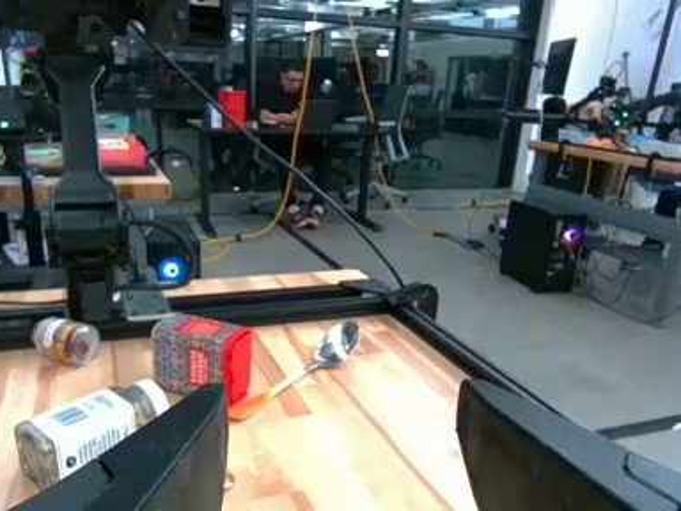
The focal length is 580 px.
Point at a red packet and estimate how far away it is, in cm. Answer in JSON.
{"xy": [204, 355], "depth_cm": 51.4}
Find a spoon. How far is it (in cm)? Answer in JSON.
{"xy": [318, 355], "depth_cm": 61.4}
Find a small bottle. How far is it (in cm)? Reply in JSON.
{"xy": [89, 432], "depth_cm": 41.6}
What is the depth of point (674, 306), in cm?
320.5
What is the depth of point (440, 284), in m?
3.584
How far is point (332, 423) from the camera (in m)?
0.508
